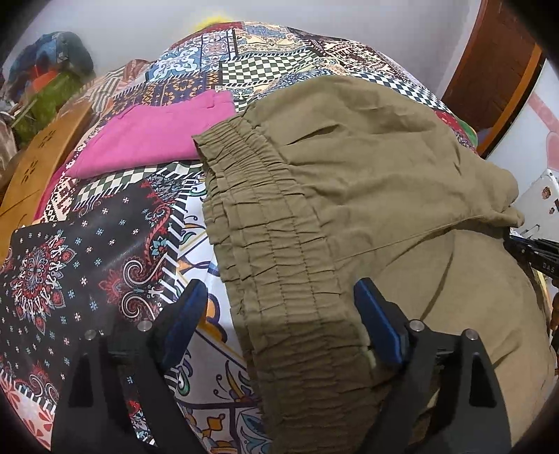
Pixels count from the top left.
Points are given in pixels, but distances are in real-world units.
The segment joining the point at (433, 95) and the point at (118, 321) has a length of 639 millimetres.
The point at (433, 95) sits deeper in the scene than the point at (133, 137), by 116 millimetres.
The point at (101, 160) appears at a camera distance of 192 millimetres.
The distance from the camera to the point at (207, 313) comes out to 112 millimetres.
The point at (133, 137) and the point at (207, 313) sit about 247 millimetres from each other.
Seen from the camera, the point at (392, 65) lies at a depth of 385 millimetres.
